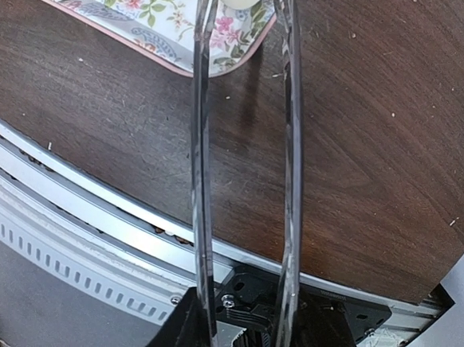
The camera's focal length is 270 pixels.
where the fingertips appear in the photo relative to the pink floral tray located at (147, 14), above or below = below
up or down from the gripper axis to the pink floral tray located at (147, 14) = up
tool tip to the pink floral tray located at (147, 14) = 15.2 cm
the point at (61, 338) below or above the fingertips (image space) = below
